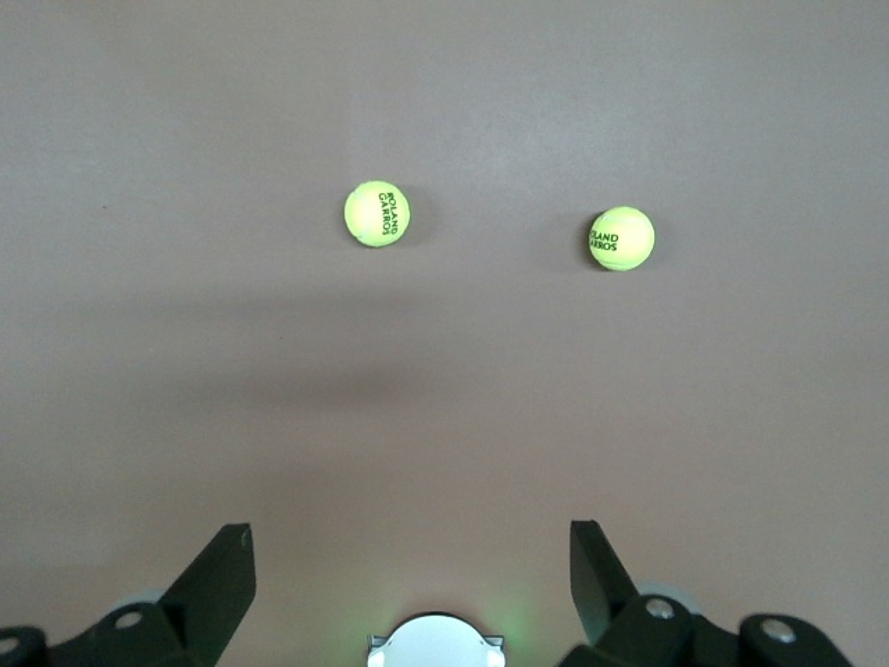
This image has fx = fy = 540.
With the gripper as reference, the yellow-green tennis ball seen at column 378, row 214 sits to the left.
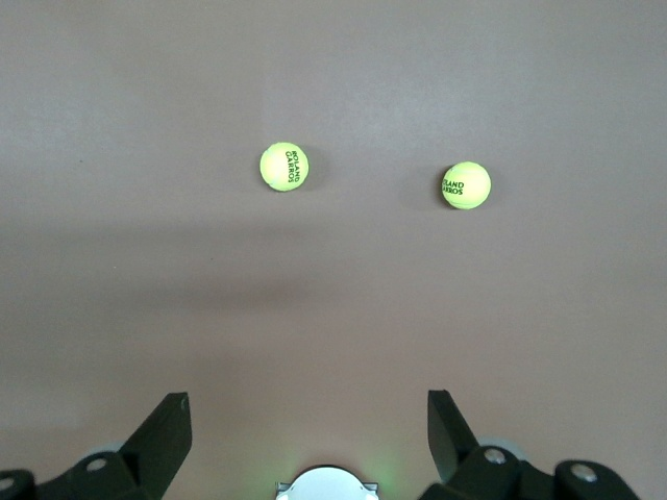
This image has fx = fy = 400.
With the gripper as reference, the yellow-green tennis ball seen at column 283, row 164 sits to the left.
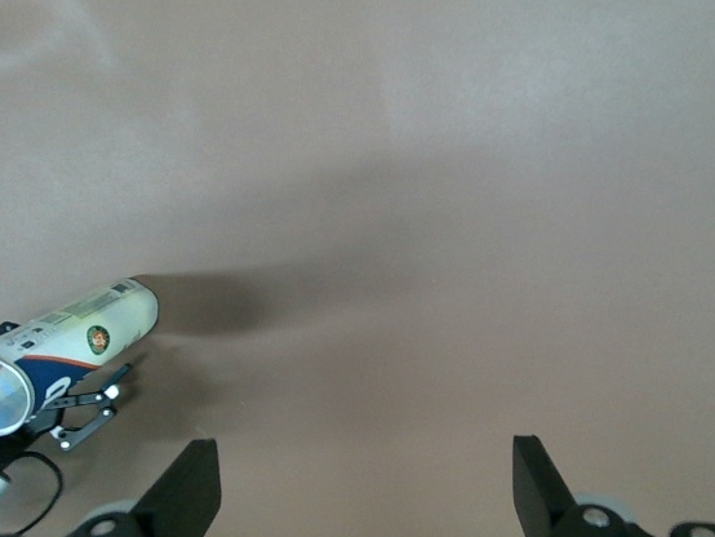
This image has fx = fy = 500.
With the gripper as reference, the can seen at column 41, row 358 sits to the left.
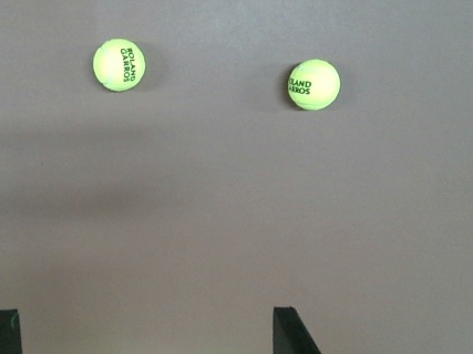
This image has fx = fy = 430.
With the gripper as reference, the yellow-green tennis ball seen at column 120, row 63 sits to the left.
